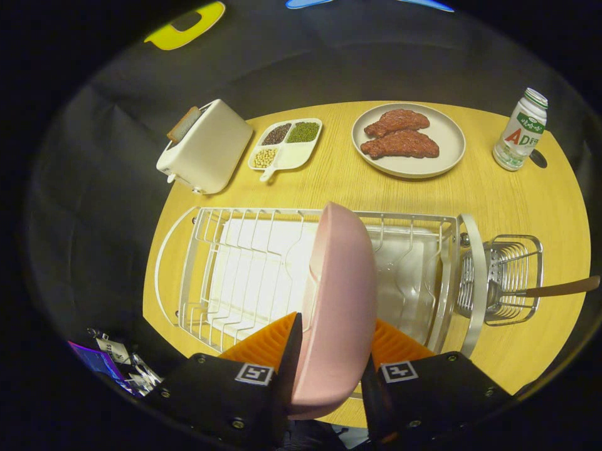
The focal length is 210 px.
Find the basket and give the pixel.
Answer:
(506, 279)

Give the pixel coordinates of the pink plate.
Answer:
(339, 300)

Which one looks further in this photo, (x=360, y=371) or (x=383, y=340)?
(x=383, y=340)

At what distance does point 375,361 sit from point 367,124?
40.0 centimetres

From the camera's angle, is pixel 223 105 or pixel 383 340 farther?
pixel 223 105

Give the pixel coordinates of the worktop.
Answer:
(522,207)

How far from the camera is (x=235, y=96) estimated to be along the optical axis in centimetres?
49.0

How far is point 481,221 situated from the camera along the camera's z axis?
19.6cm

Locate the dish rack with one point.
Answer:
(221, 276)

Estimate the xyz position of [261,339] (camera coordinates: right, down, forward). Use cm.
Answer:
(-2.5, 7.4, 10.0)

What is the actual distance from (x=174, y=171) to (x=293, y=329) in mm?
424

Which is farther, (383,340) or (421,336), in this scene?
(421,336)

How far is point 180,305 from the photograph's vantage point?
283 mm

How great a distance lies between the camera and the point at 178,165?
13.88 inches

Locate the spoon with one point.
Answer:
[554, 289]

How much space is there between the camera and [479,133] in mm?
236

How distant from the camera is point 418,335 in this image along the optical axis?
7.01 inches

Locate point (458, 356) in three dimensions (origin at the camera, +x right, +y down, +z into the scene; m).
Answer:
(0.066, 0.066, 0.051)

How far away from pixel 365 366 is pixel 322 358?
0.024 m

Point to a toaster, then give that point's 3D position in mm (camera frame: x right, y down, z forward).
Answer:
(205, 153), at (-208, -176, 384)

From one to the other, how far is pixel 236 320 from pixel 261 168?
0.333 metres

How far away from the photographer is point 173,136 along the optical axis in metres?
0.353

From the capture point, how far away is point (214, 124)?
380mm
